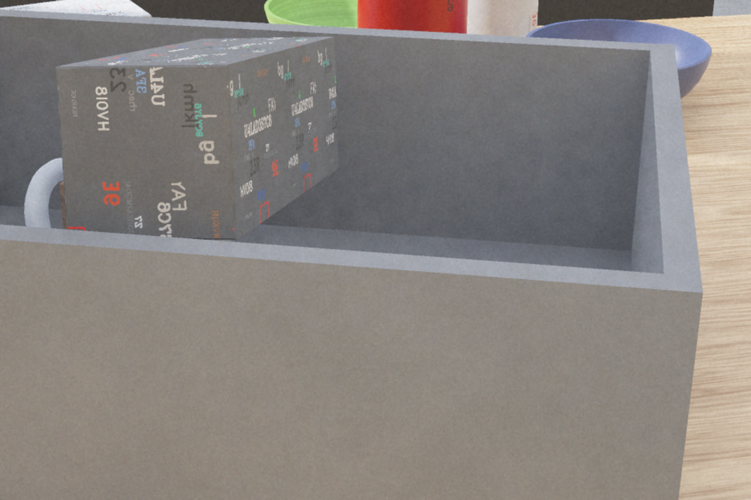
Please report the distance between the lens and the box @ <196, 135>. (in mm) Digits only.
Answer:
545
does the spot at <741, 51> sit closer to the lens than the spot at <368, 426> does
Answer:
nope
Okay, the spot at <8, 394> versus the spot at <702, 253>: which one's closer to the camera?
Answer:
spot at <8, 394>
Out of the spot at <111, 9> and the spot at <678, 237>, which is closer in?
Answer:
spot at <678, 237>
